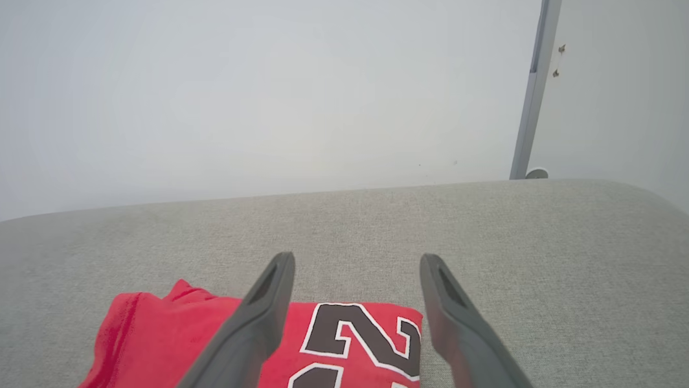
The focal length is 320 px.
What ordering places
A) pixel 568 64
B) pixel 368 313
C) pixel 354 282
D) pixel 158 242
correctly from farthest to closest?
pixel 568 64, pixel 158 242, pixel 354 282, pixel 368 313

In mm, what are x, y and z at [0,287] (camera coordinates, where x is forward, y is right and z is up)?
(360, -404, -109)

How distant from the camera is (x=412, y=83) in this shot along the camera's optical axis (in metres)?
0.518

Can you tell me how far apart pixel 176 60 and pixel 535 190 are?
55.8 cm

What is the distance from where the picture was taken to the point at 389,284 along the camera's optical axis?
0.915 ft

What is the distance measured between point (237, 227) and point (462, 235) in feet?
0.844

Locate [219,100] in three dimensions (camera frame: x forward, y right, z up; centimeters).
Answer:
(55.0, -21.2, 15.8)

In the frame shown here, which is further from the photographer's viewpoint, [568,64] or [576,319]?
[568,64]

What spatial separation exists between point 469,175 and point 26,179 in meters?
0.899

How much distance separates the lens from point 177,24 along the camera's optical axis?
19.04 inches

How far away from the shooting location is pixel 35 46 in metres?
0.506

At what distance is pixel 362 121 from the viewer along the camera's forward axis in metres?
0.556

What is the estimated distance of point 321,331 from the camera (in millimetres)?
207

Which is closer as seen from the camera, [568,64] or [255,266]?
[255,266]

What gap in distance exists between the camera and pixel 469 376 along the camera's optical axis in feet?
0.219

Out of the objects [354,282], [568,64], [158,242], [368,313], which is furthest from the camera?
[568,64]

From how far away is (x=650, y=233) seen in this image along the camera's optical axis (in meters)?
0.305

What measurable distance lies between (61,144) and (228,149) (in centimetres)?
32.7

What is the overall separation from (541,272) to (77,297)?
45.0cm

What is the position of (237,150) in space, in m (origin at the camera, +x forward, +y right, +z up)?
(0.597, -0.199, 0.080)

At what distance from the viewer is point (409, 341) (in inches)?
8.09

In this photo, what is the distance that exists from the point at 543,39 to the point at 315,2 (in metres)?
0.345

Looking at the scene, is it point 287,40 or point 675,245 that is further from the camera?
point 287,40
